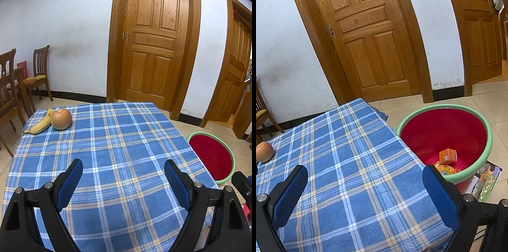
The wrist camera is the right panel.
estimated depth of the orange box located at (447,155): 48.5 cm
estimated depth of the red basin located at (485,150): 26.0 cm
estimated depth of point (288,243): 17.0 cm
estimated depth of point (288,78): 140.8 cm
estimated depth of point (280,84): 145.9 cm
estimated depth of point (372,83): 164.7 cm
